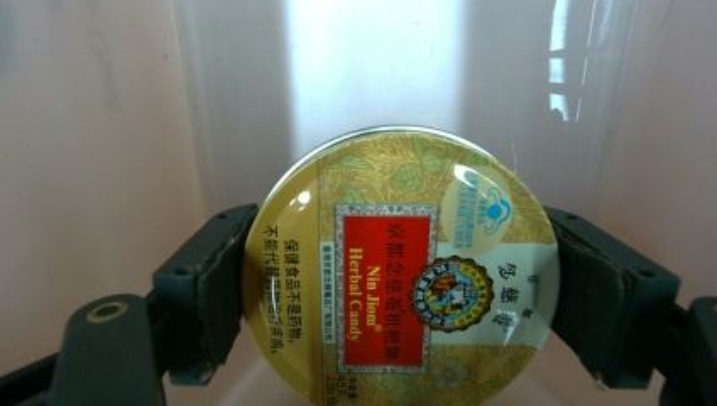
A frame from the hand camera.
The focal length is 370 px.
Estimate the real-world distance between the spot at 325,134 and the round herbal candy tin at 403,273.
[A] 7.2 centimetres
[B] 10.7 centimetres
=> A
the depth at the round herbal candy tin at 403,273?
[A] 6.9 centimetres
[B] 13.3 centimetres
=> A
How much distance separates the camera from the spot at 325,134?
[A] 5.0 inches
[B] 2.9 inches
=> A
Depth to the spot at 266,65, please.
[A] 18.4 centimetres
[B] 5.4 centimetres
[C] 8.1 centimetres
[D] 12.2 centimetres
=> D
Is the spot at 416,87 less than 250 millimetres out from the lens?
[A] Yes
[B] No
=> A
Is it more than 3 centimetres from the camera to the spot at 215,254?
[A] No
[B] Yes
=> B
